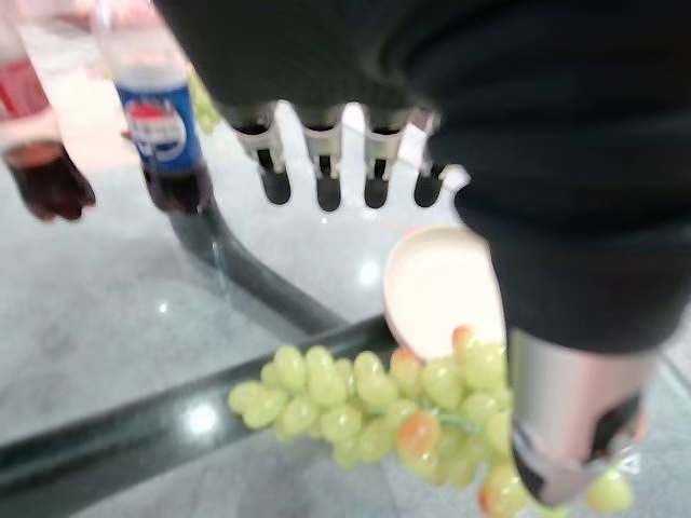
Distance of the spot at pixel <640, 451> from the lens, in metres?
0.276
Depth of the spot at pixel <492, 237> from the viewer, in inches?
2.3
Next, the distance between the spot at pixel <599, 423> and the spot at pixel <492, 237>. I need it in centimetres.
4.5
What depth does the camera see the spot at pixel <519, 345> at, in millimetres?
70
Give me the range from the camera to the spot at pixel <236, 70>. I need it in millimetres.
66
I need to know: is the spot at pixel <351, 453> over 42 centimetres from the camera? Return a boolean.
false
